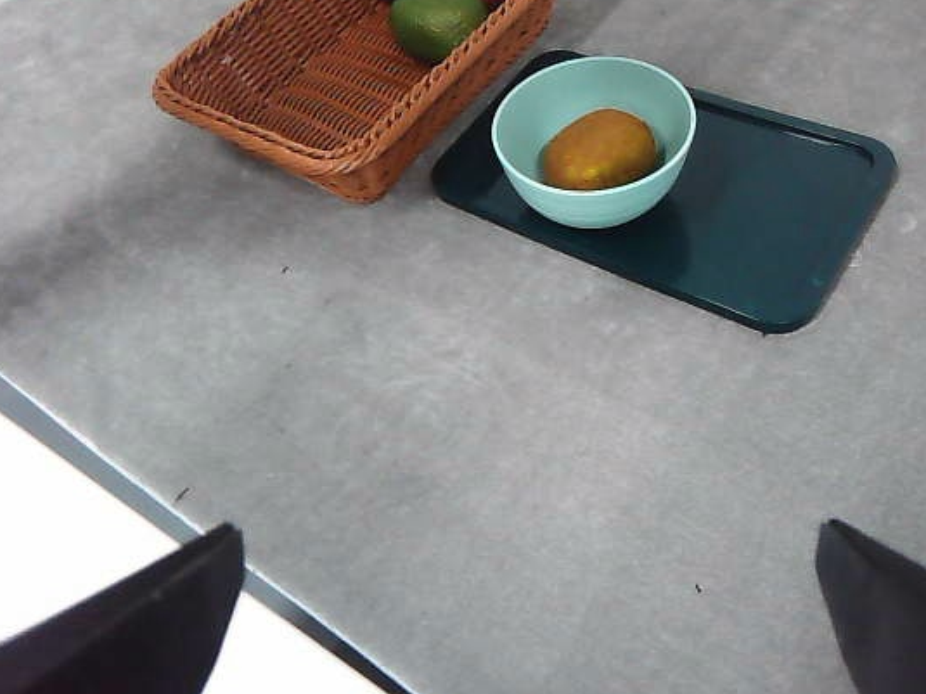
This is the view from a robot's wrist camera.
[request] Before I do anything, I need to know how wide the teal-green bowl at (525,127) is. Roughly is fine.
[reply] 12 centimetres
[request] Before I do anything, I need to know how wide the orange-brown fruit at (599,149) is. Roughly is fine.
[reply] 7 centimetres
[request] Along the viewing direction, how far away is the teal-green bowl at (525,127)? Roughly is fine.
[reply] Looks like 49 centimetres.
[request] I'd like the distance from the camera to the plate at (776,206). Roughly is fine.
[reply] Looks like 48 centimetres.
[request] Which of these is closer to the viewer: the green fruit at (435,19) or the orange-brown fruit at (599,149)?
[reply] I'd say the orange-brown fruit.
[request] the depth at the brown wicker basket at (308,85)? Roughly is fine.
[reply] I'd estimate 59 centimetres.
